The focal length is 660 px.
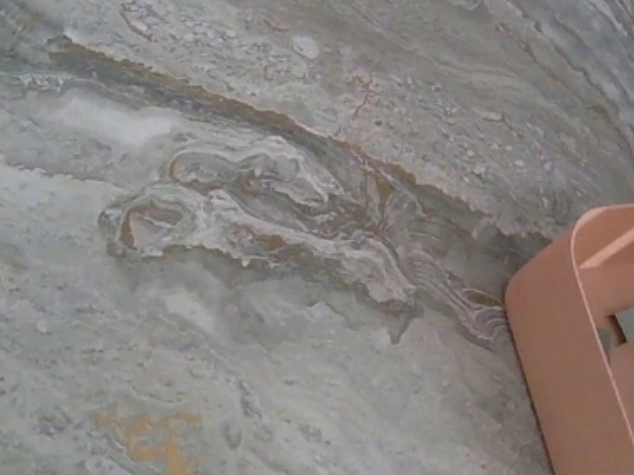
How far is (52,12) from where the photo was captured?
217mm

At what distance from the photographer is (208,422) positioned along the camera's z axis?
18.3cm

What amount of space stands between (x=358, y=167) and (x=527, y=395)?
0.333 feet

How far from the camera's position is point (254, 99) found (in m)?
0.234

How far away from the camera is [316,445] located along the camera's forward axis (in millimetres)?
192

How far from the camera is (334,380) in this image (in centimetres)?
20.2

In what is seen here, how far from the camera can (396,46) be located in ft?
0.898

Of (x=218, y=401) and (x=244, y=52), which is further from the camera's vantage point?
(x=244, y=52)

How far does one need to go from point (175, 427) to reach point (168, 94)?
0.108 m

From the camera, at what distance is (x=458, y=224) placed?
9.76 inches

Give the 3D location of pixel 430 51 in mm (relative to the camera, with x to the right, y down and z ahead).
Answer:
(48, -78, 280)

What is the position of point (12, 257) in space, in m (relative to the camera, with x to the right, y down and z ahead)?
(-0.083, 0.006, 0.181)

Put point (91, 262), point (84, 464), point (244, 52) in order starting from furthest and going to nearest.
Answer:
point (244, 52)
point (91, 262)
point (84, 464)

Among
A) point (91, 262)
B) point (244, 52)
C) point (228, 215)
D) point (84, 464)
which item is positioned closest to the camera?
point (84, 464)

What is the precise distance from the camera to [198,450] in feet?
0.585

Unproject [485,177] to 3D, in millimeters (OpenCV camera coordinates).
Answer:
(68, -24, 264)

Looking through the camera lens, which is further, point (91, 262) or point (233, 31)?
point (233, 31)

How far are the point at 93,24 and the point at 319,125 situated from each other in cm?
8.2

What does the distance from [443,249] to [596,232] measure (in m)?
0.056

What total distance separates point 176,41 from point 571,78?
0.614ft

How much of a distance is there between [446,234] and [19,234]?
14.4 centimetres

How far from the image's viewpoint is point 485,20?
303mm

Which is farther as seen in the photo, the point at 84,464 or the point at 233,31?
the point at 233,31
